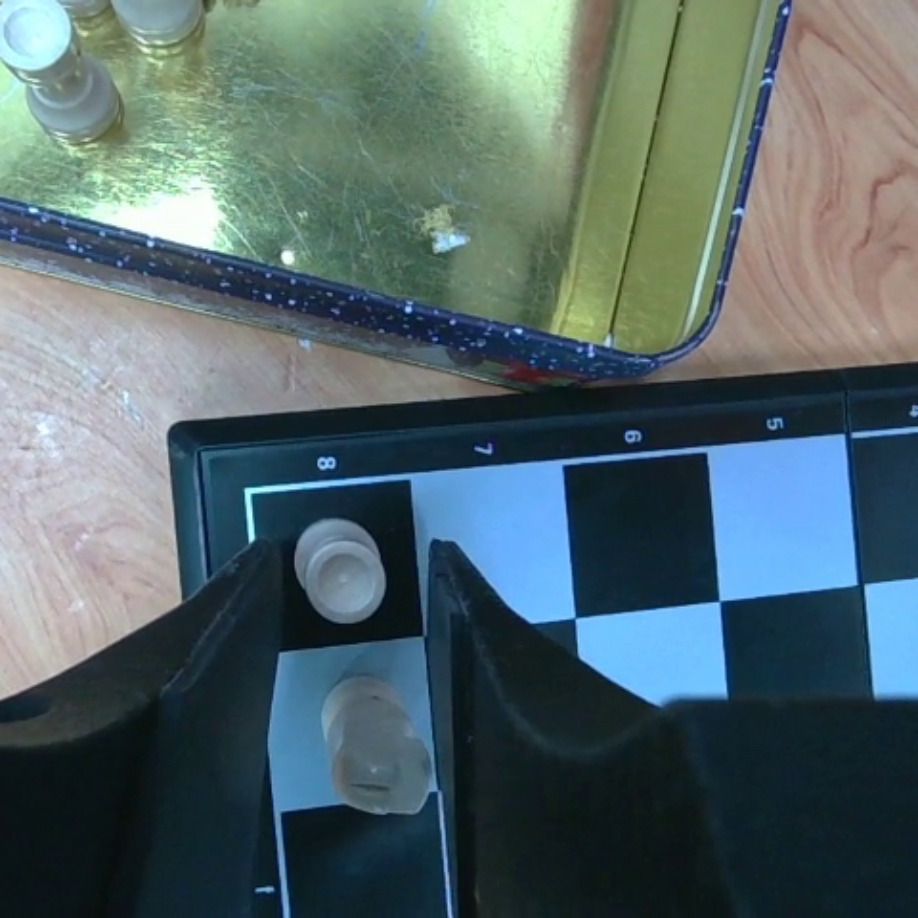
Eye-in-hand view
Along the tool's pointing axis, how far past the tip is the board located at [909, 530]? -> The board located at [909, 530] is 2.1 cm ahead.
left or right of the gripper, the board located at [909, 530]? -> Looks like right.
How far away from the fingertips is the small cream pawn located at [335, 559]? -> 0.6 cm away.
